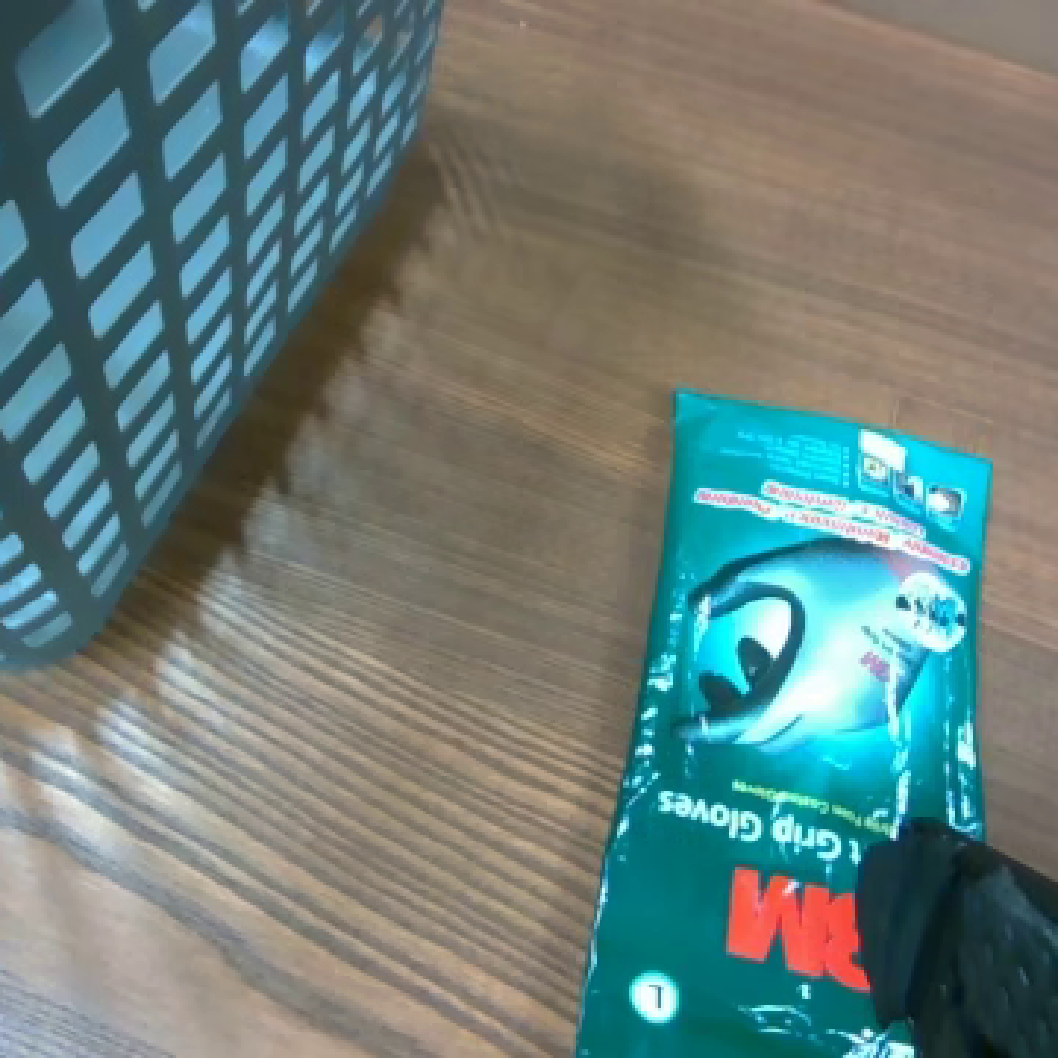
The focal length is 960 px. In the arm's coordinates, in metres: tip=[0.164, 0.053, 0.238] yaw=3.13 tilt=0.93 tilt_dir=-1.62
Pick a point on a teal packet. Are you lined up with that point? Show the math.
Teal packet: pixel (803, 733)
Where the gripper would land if it went straight down: (379, 976)
Error right in the image ≈ 0.155 m
Error up in the image ≈ 0.084 m
Image right, in the arm's axes = (cos(yaw), sin(yaw)) = (cos(3.13), sin(3.13)) = (-1.000, 0.012)
Image up, in the arm's axes = (-sin(yaw), cos(yaw)) = (-0.012, -1.000)
Move = error right * image right + error up * image up = 0.155 * (-1.000, 0.012) + 0.084 * (-0.012, -1.000) = (-0.156, -0.082) m
New position = tip + move = (0.164, 0.053) + (-0.156, -0.082) = (0.008, -0.029) m
Length of the move = sqrt((-0.156)^2 + (-0.082)^2) = 0.176 m
Lined up (within 0.02 m)? 0.176 >= 0.02, so no
